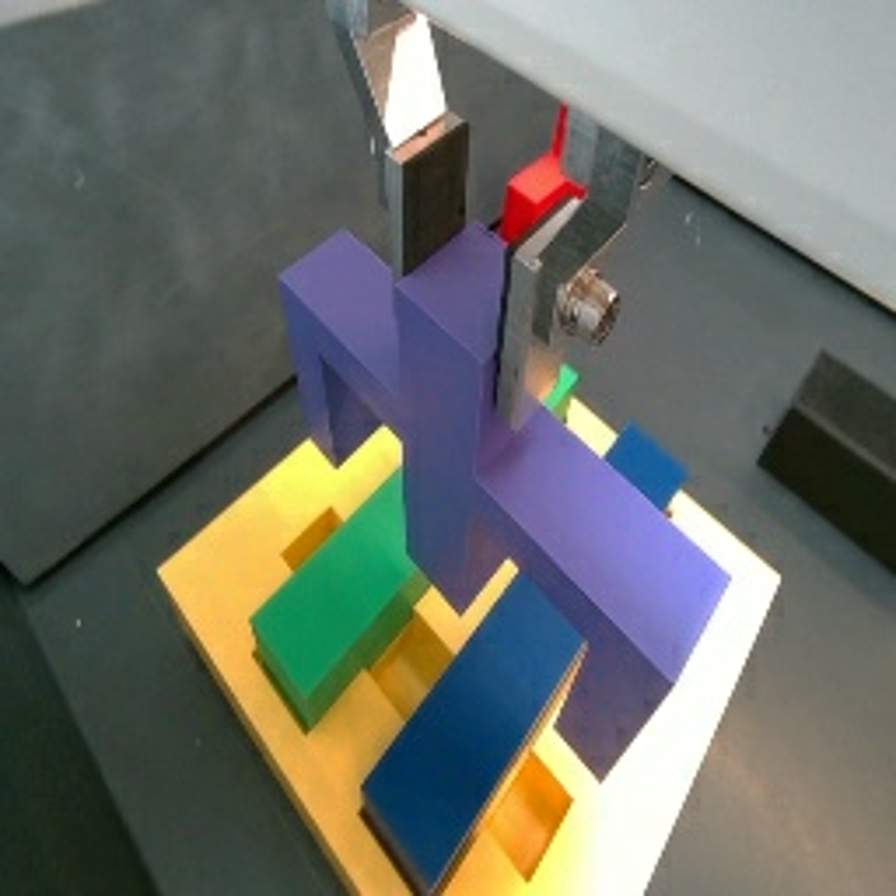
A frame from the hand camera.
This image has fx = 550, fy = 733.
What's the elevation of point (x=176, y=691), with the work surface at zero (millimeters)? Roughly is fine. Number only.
0
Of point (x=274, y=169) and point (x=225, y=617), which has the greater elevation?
point (x=274, y=169)
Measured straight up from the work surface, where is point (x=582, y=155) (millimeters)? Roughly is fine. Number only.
242
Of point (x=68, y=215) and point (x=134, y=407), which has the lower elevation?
point (x=134, y=407)
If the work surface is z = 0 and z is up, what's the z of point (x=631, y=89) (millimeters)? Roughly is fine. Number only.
268
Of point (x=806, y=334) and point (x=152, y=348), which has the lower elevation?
point (x=806, y=334)
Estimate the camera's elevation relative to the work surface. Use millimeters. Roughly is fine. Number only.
296
